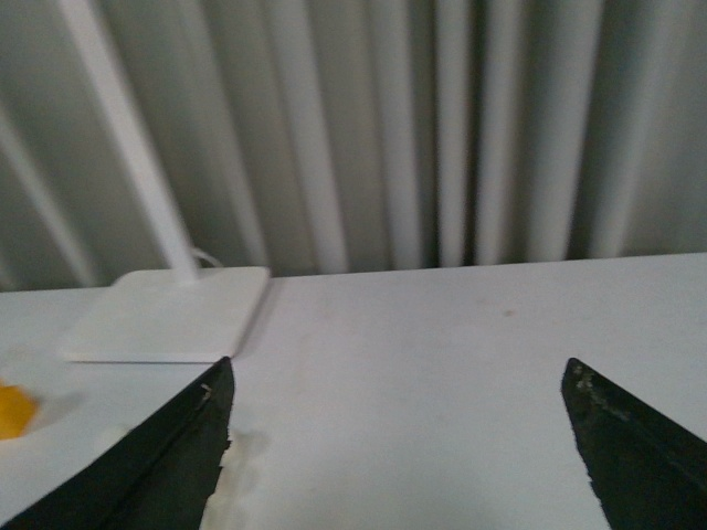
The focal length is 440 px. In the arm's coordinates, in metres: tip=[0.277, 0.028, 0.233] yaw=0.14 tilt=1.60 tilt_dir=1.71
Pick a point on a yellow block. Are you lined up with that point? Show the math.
Yellow block: pixel (18, 409)
Spot straight below the gripper: below the image
Gap right in the image ≈ -0.343 m
Gap up in the image ≈ 0.210 m
Image right, in the arm's axes = (cos(yaw), sin(yaw)) = (cos(0.14), sin(0.14)) = (0.990, 0.140)
Image up, in the arm's axes = (-sin(yaw), cos(yaw)) = (-0.140, 0.990)
Move = gap right · image right + gap up · image up = -0.343 · (0.990, 0.140) + 0.210 · (-0.140, 0.990) = (-0.369, 0.160) m
Goal = tip + move = (0.277, 0.028) + (-0.369, 0.160) = (-0.092, 0.188) m
Distance to move = √((-0.369)² + 0.160²) = 0.402 m
Lined up (within 0.02 m)? 0.402 ≥ 0.02, so no
